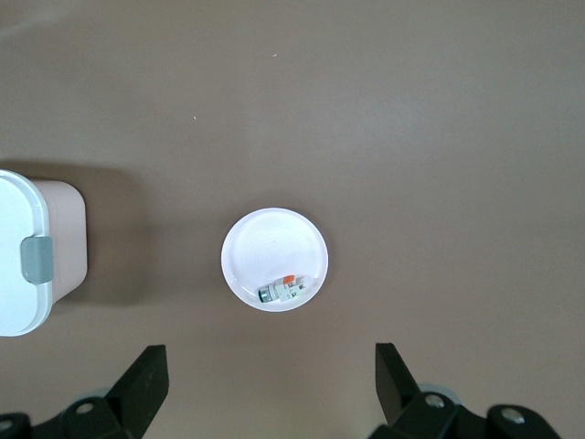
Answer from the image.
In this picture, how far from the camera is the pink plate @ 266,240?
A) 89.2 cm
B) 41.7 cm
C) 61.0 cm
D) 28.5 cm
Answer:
C
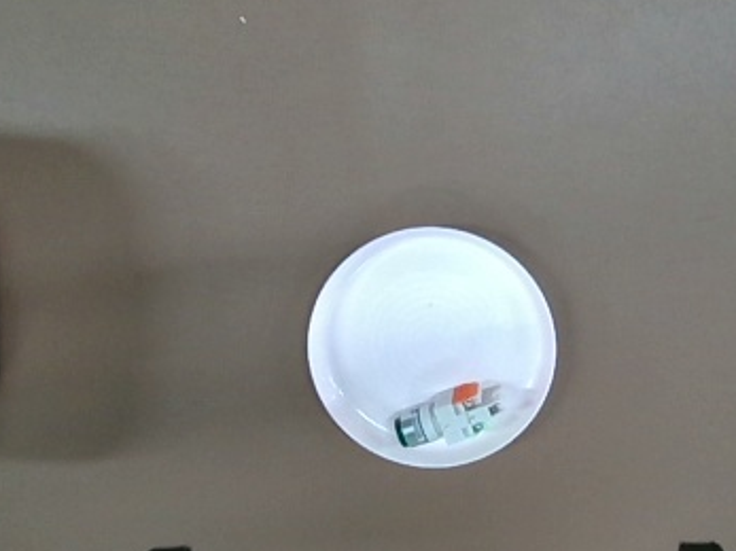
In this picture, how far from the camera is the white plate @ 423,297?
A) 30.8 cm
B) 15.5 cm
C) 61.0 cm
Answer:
C
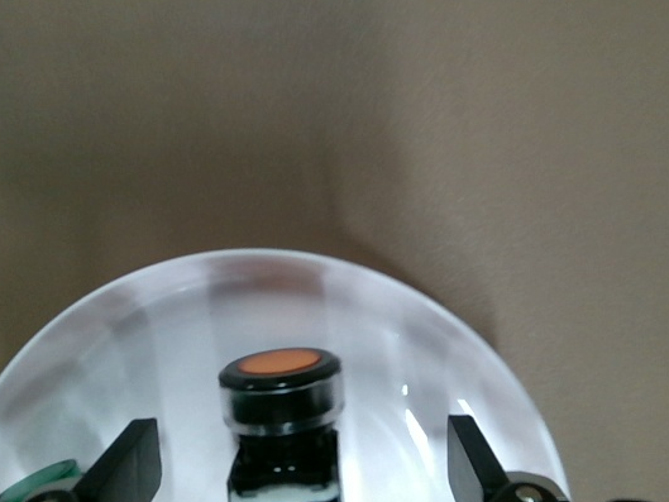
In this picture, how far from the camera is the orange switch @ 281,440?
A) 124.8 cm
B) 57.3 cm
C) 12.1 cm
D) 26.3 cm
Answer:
C
